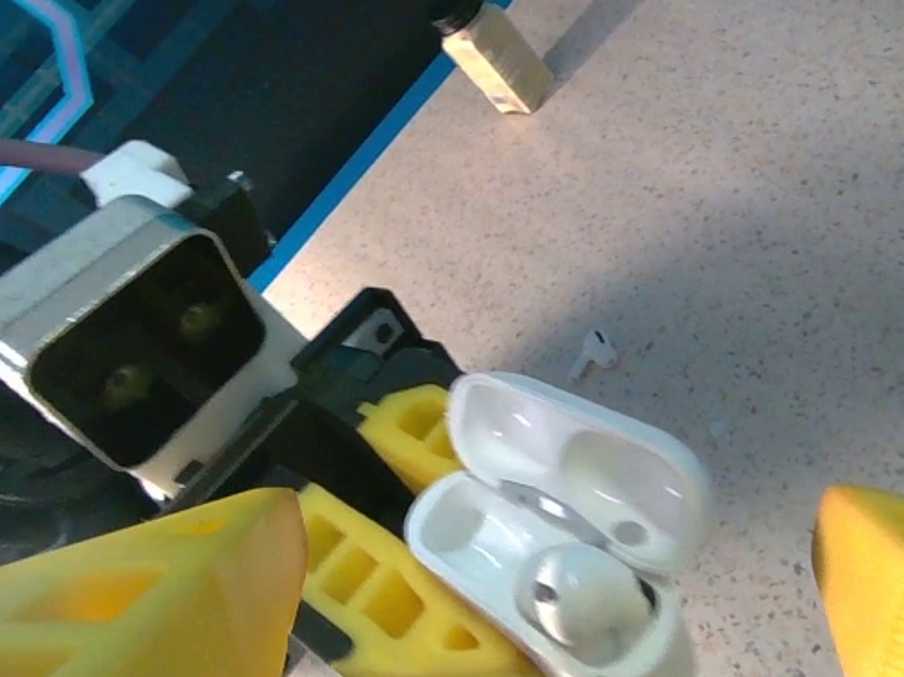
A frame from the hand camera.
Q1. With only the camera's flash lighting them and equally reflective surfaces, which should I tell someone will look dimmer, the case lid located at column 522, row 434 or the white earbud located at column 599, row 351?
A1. the white earbud

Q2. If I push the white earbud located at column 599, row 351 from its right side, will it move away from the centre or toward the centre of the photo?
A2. toward the centre

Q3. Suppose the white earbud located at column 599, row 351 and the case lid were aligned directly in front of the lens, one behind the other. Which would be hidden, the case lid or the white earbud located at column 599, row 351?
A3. the white earbud

